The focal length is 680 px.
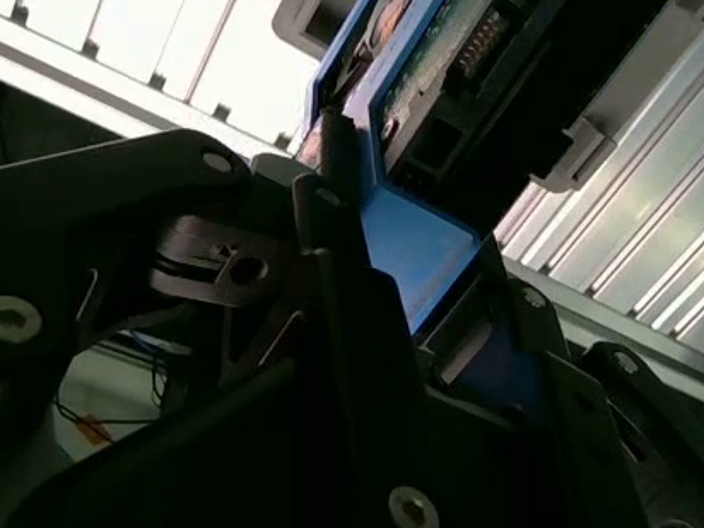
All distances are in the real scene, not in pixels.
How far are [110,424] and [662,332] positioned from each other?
4.123ft

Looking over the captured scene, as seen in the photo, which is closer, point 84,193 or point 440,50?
point 84,193

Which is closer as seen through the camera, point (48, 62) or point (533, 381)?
point (533, 381)

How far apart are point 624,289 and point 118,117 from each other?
1.150 ft

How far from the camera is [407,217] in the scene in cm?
13.1

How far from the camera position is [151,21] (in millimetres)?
363

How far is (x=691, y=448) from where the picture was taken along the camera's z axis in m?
0.108

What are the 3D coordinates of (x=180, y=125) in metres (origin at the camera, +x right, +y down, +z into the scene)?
(-0.102, -0.082, 0.396)

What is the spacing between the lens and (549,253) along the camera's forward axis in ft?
1.484

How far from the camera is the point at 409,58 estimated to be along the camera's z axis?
0.509ft

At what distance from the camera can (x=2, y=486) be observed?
67 mm

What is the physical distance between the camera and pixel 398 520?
0.213 feet

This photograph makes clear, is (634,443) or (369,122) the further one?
(369,122)

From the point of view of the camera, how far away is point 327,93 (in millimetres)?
225

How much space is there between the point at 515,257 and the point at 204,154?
369mm

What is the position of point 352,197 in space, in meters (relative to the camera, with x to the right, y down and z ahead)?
(0.000, -0.012, 0.122)

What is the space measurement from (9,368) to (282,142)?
0.349 m

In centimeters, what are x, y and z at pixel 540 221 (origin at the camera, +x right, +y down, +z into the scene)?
(12.2, -2.8, 43.9)

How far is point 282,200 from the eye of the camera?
116 millimetres

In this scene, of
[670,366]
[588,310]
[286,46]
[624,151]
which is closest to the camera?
[286,46]

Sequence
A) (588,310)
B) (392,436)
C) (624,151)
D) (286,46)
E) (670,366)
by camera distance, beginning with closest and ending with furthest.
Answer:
(392,436) < (286,46) < (624,151) < (588,310) < (670,366)

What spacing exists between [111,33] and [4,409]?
0.345 m
